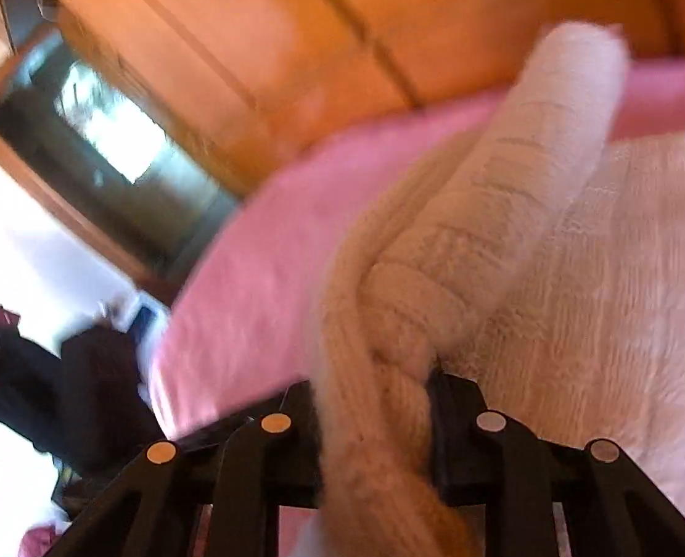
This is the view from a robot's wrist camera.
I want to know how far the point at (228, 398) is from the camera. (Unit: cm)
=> 40.3cm
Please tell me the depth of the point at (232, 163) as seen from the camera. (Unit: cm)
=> 101.7cm
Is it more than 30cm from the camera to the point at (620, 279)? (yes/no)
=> no
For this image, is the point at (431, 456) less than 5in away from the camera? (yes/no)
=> yes
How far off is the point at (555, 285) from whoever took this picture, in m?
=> 0.191m
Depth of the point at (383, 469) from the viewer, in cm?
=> 7.1cm
